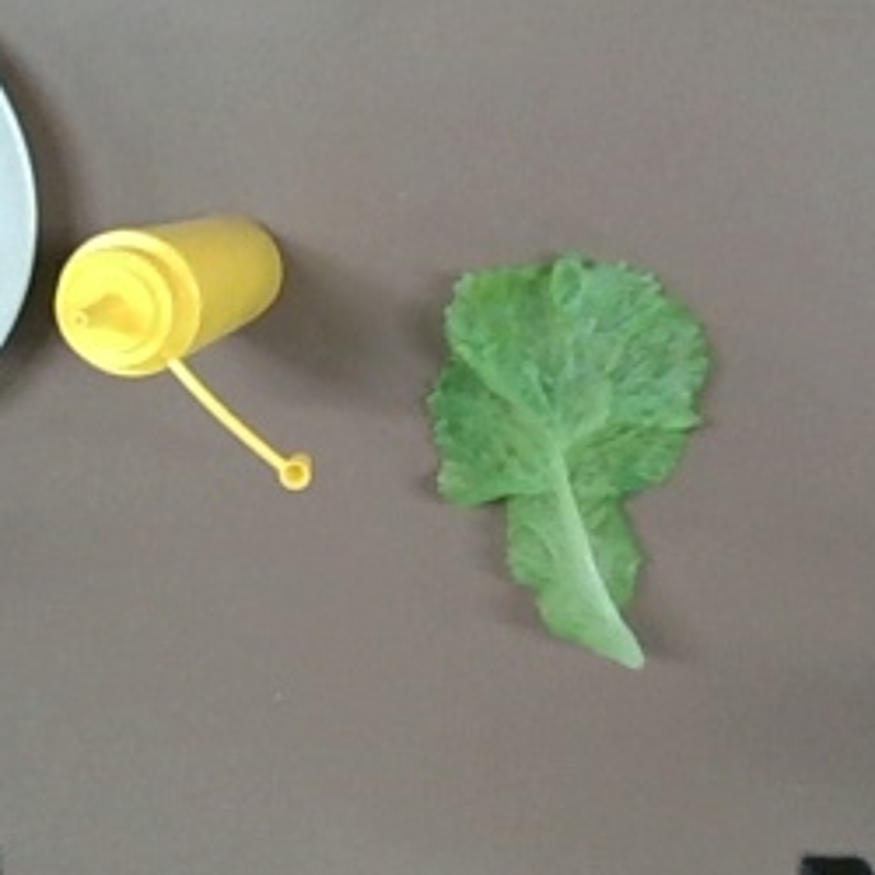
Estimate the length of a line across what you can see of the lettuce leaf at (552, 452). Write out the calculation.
Actual span: about 13.9 cm
Edge pixels: (521, 583), (597, 263)
Apparent span = sqrt((597 - 521)^2 + (583 - 263)^2) = 329 px
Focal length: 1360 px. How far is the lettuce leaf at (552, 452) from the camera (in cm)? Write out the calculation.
Distance = focal length * actual span / apparent span = 1360 * 13.9 / 329 = 57.5 cm
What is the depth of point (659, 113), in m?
0.56
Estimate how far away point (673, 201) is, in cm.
56.5
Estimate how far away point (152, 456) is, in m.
0.60
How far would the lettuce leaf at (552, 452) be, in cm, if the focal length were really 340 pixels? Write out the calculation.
Distance = focal length * actual span / apparent span = 340 * 13.9 / 329 = 14.4 cm
